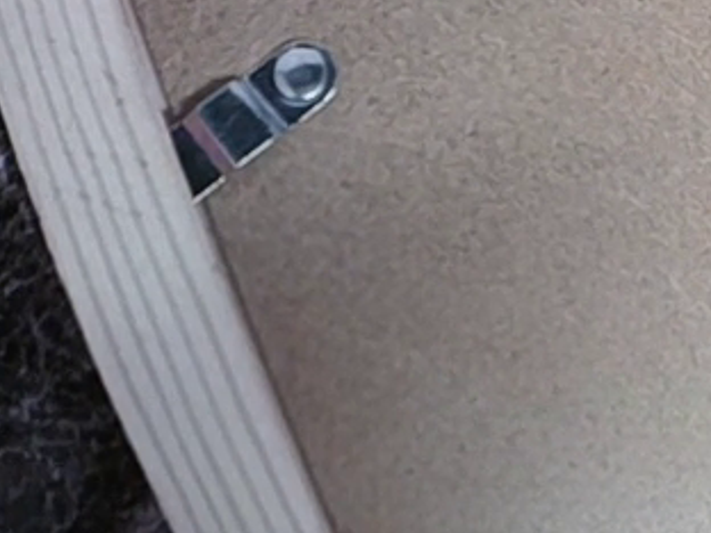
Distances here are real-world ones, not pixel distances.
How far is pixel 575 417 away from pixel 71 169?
67mm

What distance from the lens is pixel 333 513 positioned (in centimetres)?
9.0

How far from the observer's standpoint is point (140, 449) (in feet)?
0.267

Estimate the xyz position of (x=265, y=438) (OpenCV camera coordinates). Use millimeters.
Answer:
(-10, 19, 84)

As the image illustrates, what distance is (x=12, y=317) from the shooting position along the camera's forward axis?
3.39 inches

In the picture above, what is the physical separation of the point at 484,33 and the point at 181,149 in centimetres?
4.0

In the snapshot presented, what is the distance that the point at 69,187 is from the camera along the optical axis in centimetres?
8.2

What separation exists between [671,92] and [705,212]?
17 millimetres

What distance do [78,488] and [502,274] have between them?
0.057 metres

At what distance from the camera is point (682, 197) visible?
0.321 feet

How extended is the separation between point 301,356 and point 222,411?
1.2 cm

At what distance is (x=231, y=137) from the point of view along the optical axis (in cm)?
8.9

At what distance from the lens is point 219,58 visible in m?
0.090

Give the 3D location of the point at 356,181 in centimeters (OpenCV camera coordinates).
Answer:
(0.0, -1.0, 9.2)

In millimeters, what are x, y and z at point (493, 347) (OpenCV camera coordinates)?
(17, 10, 93)

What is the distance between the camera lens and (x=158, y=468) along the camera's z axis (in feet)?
0.267

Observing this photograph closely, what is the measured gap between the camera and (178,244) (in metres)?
0.083
